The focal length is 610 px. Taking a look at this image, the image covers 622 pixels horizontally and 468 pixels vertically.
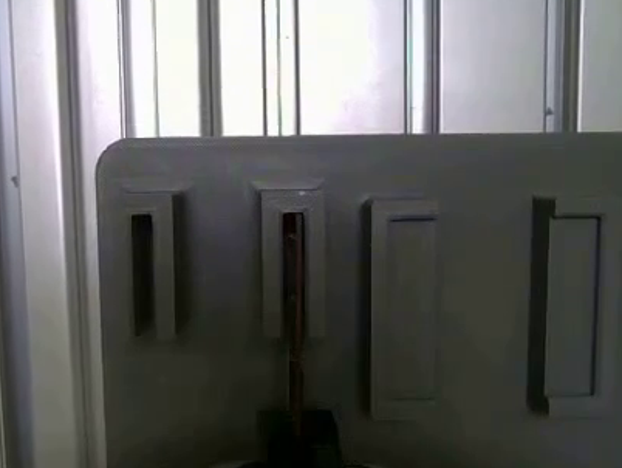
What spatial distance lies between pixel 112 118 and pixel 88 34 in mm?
24

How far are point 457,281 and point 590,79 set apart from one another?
68mm

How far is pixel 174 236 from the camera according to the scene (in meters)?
0.149

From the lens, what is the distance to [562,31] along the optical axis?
0.178m

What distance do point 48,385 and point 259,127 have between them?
0.096 metres

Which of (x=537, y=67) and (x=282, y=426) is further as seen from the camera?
(x=537, y=67)

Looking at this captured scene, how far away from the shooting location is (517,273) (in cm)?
17.2

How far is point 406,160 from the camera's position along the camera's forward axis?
0.547 ft

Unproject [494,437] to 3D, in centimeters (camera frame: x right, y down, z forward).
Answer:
(5.1, 5.7, 17.6)

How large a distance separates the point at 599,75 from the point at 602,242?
0.048 meters

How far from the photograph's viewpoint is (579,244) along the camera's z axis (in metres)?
0.168

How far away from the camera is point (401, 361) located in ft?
0.541

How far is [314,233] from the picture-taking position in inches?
5.88

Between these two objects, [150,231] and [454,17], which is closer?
[150,231]

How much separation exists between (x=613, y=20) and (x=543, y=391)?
0.104m

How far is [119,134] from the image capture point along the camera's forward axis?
0.545 feet

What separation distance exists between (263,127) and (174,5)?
0.042 meters

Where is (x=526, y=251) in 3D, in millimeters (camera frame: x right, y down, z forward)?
(58, 5, 172)

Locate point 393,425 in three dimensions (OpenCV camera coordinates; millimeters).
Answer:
(23, 53, 173)

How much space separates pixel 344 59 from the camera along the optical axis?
0.172m

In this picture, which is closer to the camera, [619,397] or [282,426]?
[282,426]
